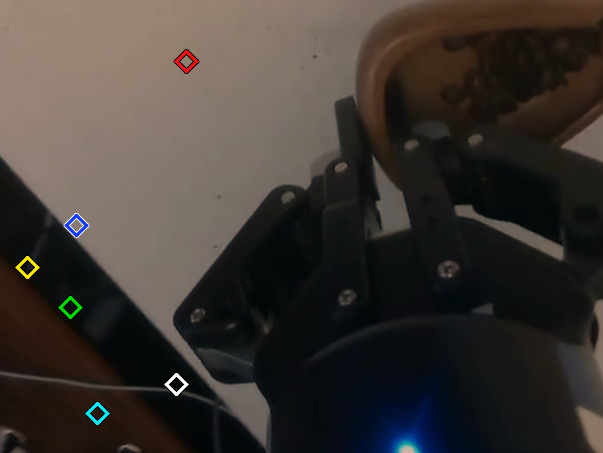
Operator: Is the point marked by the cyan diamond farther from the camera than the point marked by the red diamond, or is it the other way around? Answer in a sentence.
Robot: Of the point marked by the cyan diamond and the point marked by the red diamond, the camera is farther from the point marked by the cyan diamond.
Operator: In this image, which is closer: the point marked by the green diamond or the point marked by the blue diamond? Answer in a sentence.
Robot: Comparing how far the point marked by the green diamond and the point marked by the blue diamond are from the camera, the nearer is the point marked by the blue diamond.
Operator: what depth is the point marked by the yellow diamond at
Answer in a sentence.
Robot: The depth of the point marked by the yellow diamond is 831 millimeters.
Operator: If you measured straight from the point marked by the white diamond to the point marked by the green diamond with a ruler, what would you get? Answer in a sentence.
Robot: Measured point to point, the point marked by the white diamond and the point marked by the green diamond are 165 millimeters apart.
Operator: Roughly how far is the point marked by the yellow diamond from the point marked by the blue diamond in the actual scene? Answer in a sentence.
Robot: Measured point to point, the point marked by the yellow diamond and the point marked by the blue diamond are 222 millimeters apart.
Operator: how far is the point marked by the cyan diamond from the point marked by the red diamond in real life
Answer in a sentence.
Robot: The estimated distance from the point marked by the cyan diamond to the point marked by the red diamond is 684 millimeters.
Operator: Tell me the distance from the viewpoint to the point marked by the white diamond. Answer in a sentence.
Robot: The distance from the camera to the point marked by the white diamond is 902 millimeters.
